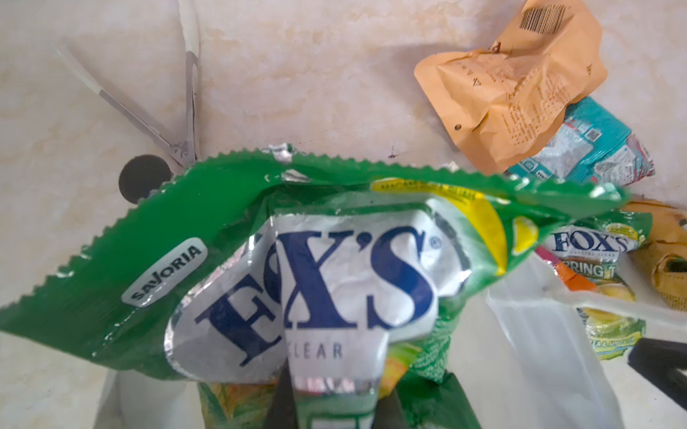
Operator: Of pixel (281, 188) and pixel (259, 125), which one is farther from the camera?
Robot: Pixel (259, 125) is the more distant one.
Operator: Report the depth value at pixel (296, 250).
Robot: I'd estimate 7.4 cm.
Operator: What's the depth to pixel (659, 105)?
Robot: Roughly 47.0 cm from the viewpoint.
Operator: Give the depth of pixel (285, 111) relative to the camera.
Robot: 41.1 cm.
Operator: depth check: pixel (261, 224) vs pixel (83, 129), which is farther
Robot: Pixel (83, 129) is further away.
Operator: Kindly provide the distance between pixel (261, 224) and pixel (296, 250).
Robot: 1.5 cm
